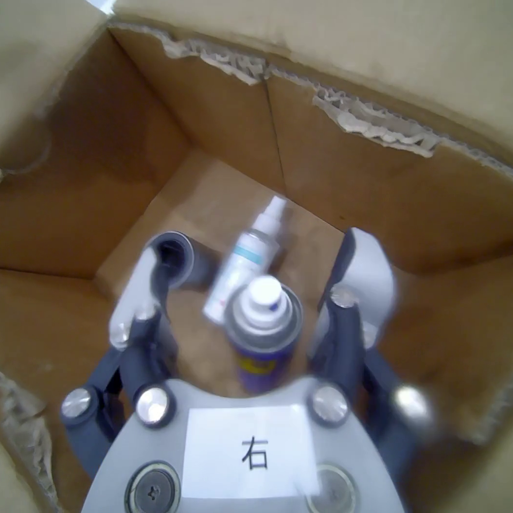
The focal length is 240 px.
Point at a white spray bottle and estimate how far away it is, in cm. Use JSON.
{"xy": [246, 261], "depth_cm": 21.7}
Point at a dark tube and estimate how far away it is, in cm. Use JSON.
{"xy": [182, 259], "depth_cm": 20.1}
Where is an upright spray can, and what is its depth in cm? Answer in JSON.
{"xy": [264, 334], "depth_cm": 10.2}
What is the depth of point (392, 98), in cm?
8.5
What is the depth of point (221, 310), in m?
0.21
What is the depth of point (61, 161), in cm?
19.4
